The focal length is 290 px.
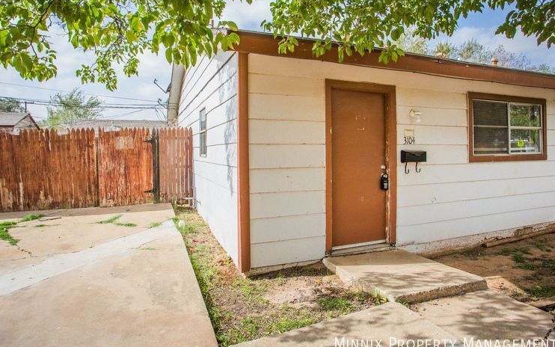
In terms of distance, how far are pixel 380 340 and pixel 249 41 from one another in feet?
9.99

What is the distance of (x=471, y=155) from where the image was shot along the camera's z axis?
4.73 m

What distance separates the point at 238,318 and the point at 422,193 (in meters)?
3.15

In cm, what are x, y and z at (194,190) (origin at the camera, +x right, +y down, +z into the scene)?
(-211, 41, 757)

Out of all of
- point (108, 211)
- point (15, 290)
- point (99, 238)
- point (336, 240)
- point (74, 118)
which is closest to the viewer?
point (15, 290)

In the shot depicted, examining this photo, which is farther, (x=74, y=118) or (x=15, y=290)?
(x=74, y=118)

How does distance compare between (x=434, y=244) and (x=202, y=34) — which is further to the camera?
(x=434, y=244)

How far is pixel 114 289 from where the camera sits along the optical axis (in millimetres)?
3034

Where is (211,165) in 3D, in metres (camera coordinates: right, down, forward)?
(-1.13, -0.14, 5.01)

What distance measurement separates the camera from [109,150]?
291 inches

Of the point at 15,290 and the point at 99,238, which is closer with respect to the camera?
the point at 15,290

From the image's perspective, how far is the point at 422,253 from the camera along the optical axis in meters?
4.42

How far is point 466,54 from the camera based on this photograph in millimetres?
24574

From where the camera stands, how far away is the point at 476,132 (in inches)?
190

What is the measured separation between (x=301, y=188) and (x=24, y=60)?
2.85m

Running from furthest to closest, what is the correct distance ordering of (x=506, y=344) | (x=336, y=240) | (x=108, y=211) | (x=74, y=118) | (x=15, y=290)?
1. (x=74, y=118)
2. (x=108, y=211)
3. (x=336, y=240)
4. (x=15, y=290)
5. (x=506, y=344)

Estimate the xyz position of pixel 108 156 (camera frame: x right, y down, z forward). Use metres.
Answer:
(-4.26, -0.44, 7.40)

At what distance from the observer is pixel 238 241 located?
3.50m

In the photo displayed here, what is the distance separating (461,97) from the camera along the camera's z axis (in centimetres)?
460

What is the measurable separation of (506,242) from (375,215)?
2.74 m

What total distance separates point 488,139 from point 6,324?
6.51 metres

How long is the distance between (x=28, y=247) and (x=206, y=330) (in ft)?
11.6

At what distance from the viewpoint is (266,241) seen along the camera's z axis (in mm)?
3548
